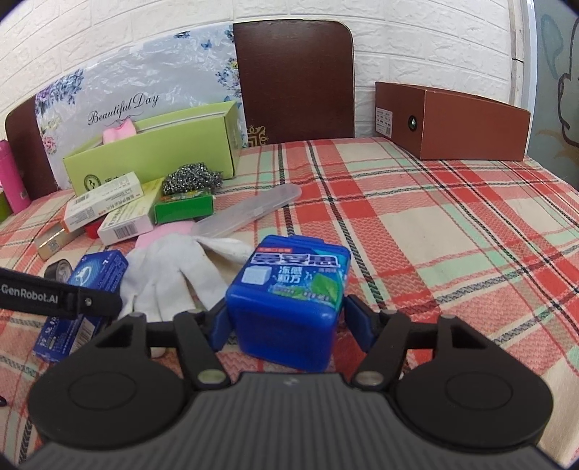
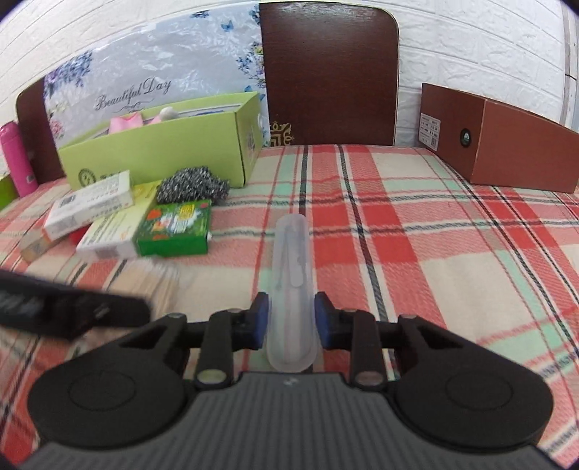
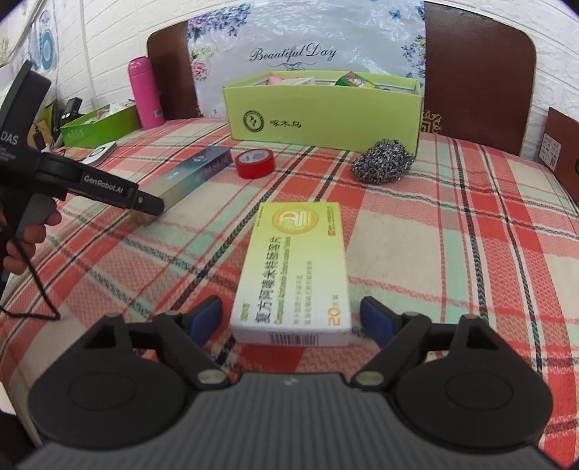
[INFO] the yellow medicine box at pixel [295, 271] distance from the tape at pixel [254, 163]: 16.9 cm
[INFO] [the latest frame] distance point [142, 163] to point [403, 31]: 48.9 cm
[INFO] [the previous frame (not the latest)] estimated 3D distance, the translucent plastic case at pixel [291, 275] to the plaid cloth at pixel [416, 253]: 11.6 cm
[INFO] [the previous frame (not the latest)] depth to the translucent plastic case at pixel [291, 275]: 14.8 cm
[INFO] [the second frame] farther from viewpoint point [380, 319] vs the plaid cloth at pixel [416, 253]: the plaid cloth at pixel [416, 253]
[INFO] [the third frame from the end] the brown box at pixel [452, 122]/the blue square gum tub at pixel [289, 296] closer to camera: the blue square gum tub
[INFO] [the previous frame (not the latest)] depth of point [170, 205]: 24.3 cm
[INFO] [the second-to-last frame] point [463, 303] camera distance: 15.7 cm
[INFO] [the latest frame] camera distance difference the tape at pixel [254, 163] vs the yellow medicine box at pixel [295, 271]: 12.8 cm
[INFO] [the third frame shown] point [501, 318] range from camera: 14.1 cm
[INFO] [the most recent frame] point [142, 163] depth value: 38.7 cm
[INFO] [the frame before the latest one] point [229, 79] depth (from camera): 36.5 cm
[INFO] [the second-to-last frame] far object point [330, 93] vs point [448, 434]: point [330, 93]
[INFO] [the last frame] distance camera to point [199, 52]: 47.0 cm
